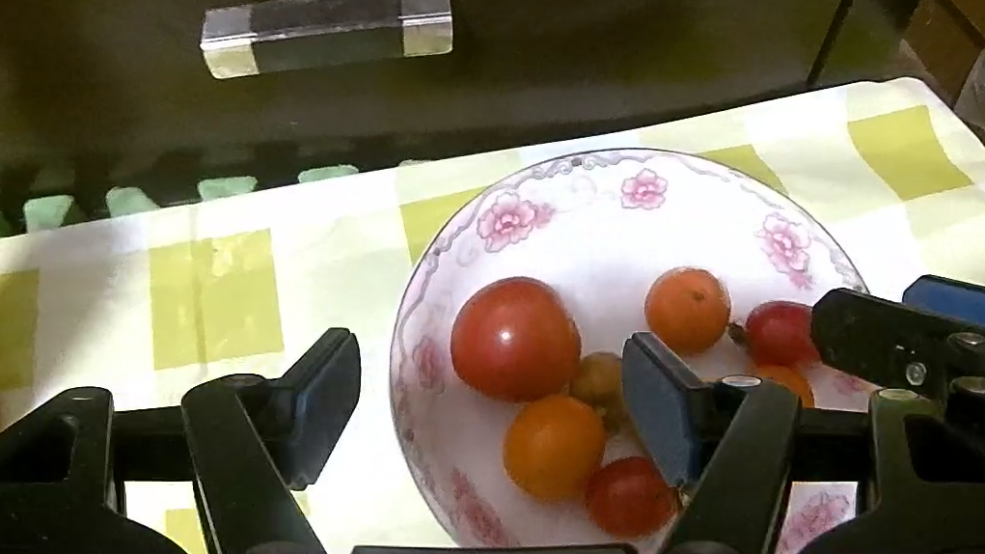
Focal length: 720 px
How wide do my fingers need to spread to hold the large round red tomato @ 516,336?
a. 0.087 m
b. 0.177 m
c. 0.043 m
d. 0.362 m
c
The metal handle @ 393,22 from the small round orange @ 554,445, distance?
a. 0.026 m
b. 0.152 m
c. 0.085 m
d. 0.047 m
b
Estimate the distance between the camera and the large round red tomato @ 516,336.
a. 0.231 m
b. 0.458 m
a
Can you see whether the floral plate @ 596,222 or the small round orange @ 554,445 is farther from the camera?
a. the small round orange
b. the floral plate
b
